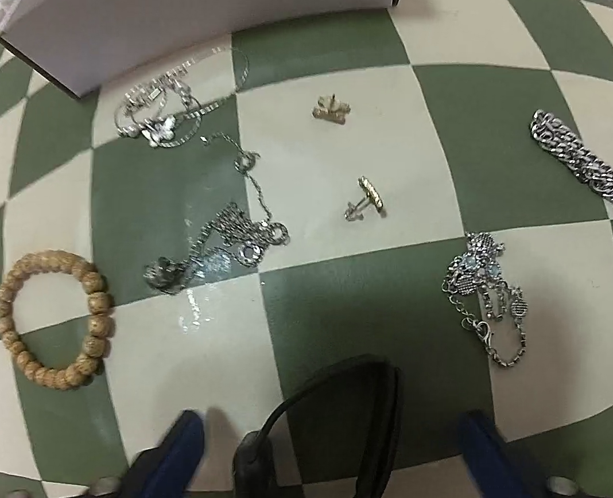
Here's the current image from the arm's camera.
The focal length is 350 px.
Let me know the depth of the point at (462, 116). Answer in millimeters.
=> Maybe 124 millimeters.
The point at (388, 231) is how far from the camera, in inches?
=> The camera is 4.7 inches from the point at (388, 231).
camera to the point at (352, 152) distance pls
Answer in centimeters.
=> 12.6 centimeters or so.
